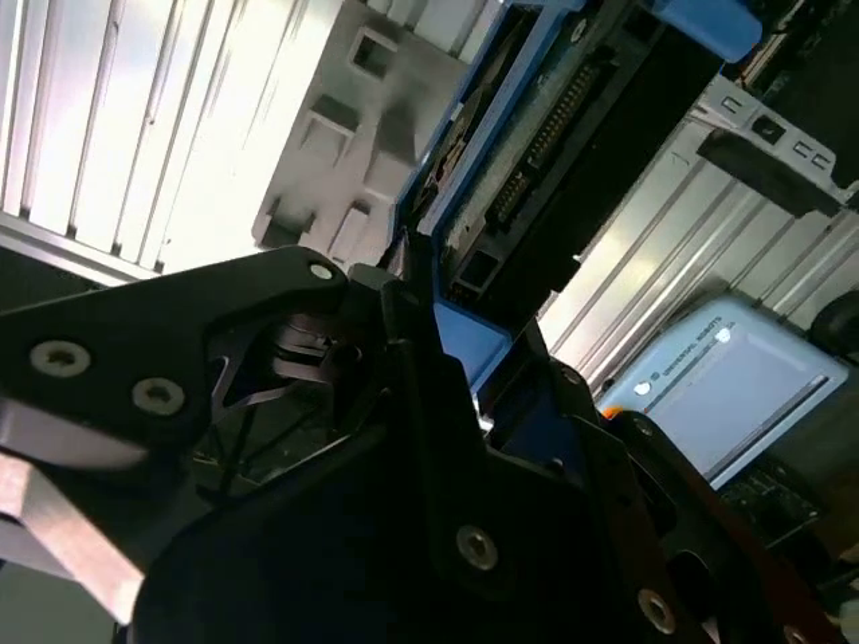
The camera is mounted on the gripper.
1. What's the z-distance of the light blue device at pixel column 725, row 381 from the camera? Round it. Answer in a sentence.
The camera is separated from the light blue device at pixel column 725, row 381 by 0.57 meters.
